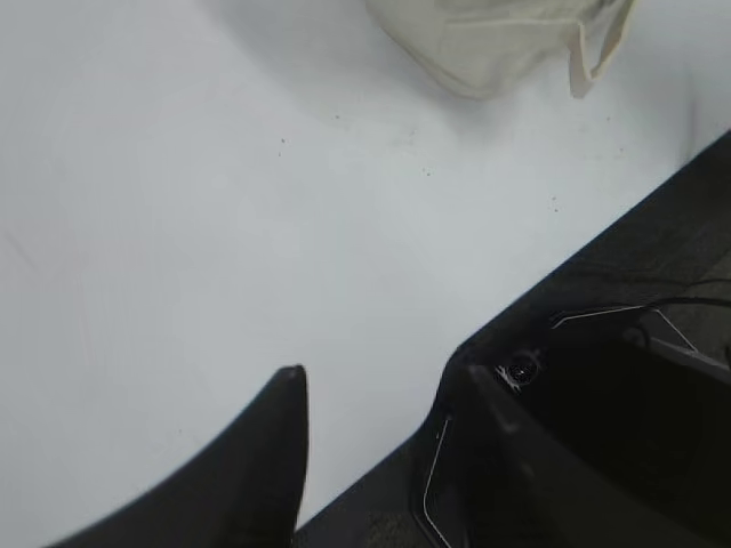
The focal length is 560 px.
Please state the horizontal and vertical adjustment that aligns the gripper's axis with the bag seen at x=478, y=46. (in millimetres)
67 millimeters to the right; 71 millimeters up.
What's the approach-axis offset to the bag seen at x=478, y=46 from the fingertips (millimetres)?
287 millimeters.
